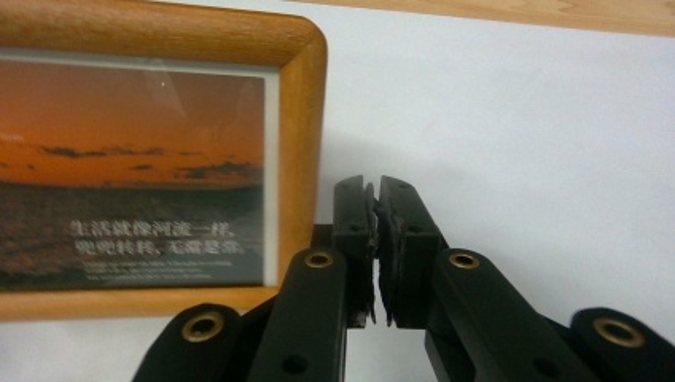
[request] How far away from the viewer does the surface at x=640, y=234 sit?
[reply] Approx. 0.153m.
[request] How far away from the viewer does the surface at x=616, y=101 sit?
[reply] Approx. 0.201m.
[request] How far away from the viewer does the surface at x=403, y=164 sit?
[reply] Approx. 0.204m.
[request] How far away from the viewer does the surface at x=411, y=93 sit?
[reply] Approx. 0.241m.
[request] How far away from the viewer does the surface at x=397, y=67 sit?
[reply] Approx. 0.262m.
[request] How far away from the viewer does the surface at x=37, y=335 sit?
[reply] Approx. 0.183m.
